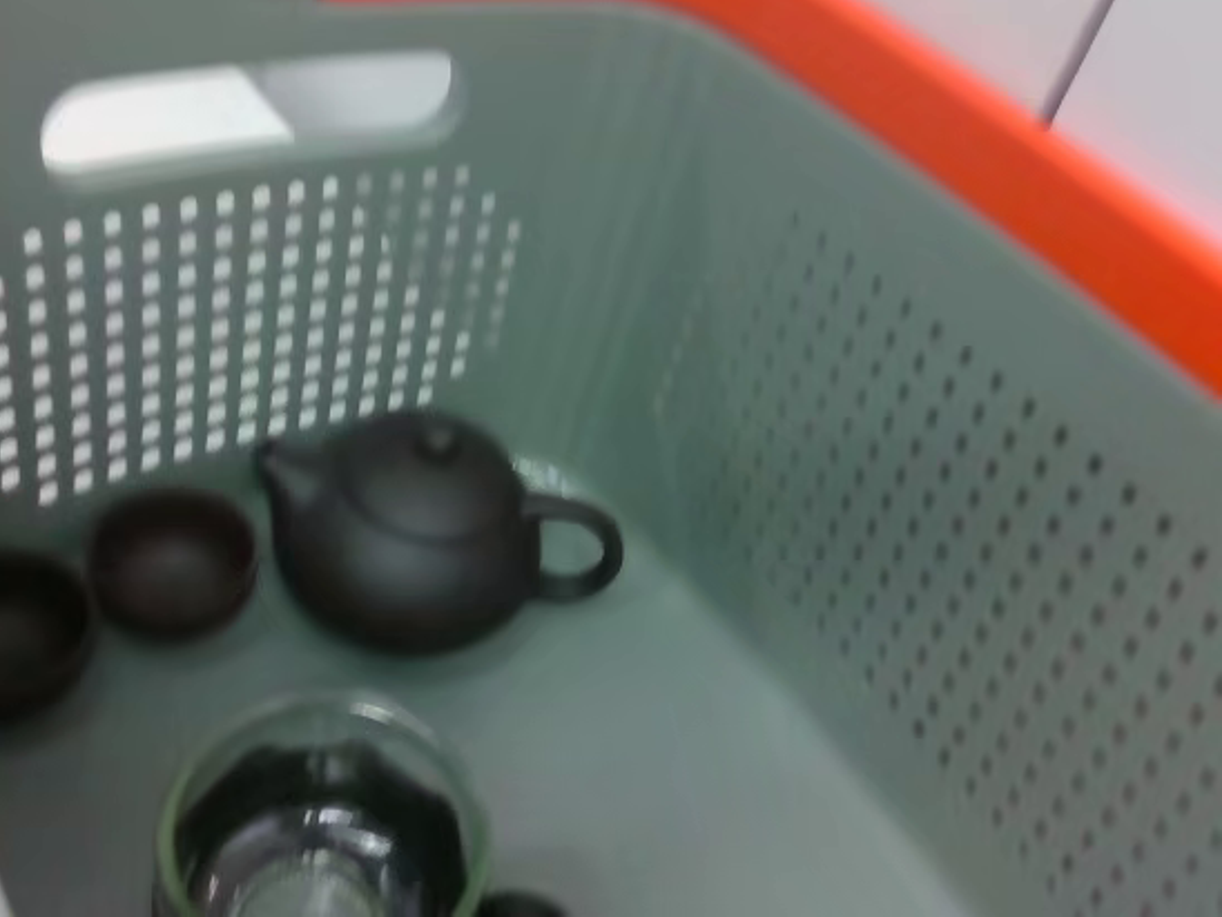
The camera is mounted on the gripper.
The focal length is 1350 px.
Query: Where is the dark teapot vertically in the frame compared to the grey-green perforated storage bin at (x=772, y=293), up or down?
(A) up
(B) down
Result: (B)
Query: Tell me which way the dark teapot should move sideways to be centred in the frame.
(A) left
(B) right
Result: (B)
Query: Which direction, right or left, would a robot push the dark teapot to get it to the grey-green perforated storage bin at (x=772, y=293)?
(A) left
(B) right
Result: (B)
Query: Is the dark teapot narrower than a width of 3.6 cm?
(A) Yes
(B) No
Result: (B)
